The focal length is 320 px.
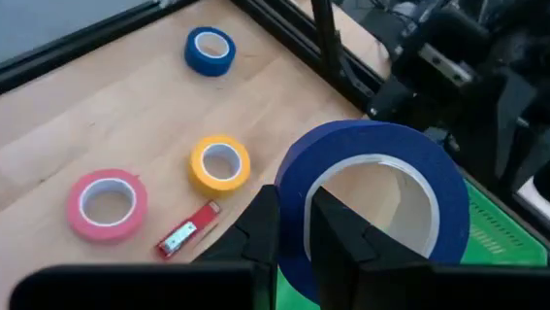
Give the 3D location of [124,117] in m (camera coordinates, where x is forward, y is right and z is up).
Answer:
(0.321, -0.156, 0.039)

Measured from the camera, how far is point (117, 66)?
34.6 cm

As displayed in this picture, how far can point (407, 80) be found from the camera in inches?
10.30

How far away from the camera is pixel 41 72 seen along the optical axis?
0.307 metres

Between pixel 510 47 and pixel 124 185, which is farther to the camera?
pixel 124 185

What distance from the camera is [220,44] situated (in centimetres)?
39.2

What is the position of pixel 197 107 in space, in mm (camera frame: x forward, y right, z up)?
(362, -90, 55)

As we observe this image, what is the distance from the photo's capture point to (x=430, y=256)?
0.107 metres

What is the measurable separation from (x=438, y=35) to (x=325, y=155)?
0.191 metres

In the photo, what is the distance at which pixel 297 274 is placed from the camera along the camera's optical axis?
0.100 meters

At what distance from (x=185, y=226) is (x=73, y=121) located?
15.1cm

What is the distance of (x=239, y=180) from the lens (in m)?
0.314

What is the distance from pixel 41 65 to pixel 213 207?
22.6 centimetres

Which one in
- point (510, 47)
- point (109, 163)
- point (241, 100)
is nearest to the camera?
point (510, 47)

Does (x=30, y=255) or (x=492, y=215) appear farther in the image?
(x=492, y=215)

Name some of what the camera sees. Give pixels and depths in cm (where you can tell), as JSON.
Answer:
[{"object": "purple-blue tape roll", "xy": [372, 196]}, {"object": "green bin", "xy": [499, 235], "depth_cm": 41.7}]

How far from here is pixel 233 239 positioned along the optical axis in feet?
0.222

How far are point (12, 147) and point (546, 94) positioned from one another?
16.42 inches
